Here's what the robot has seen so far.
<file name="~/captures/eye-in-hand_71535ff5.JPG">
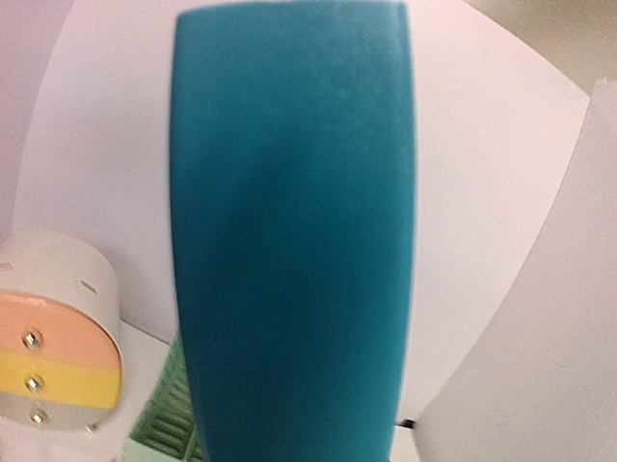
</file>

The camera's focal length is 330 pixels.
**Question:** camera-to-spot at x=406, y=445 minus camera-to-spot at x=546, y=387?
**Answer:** Roughly 200 mm farther from the camera.

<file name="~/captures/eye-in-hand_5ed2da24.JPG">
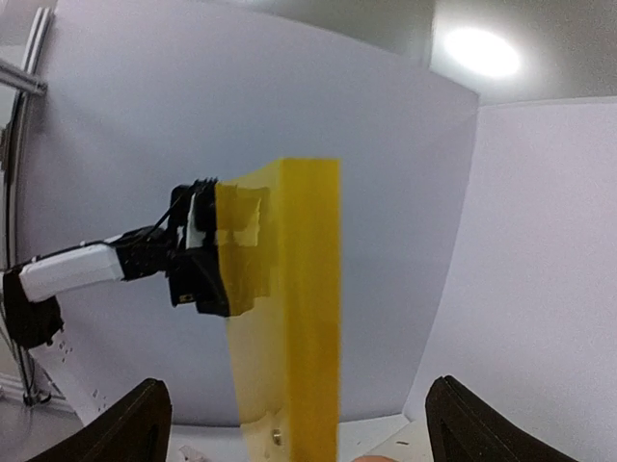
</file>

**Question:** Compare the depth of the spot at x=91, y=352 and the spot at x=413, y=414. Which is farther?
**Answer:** I think the spot at x=413, y=414.

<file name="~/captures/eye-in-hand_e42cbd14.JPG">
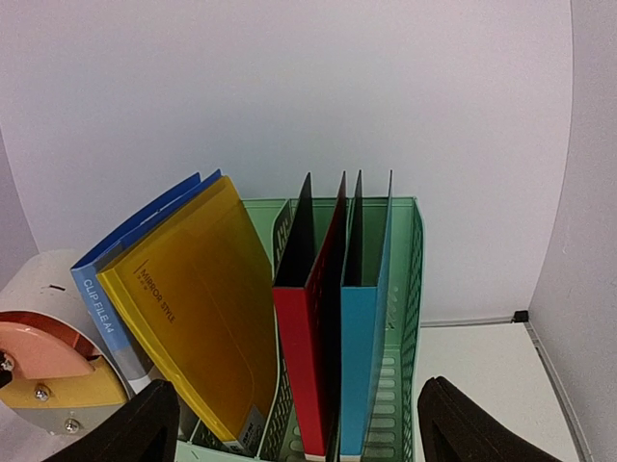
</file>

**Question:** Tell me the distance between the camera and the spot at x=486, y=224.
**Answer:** 495 mm from the camera.

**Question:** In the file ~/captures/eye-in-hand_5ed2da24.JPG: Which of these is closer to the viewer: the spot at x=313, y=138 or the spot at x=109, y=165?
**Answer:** The spot at x=109, y=165 is nearer.

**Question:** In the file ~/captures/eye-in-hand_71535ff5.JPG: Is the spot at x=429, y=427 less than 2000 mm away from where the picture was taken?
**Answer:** Yes

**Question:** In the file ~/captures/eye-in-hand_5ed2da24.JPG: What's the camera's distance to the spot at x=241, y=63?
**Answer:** About 576 mm from the camera.

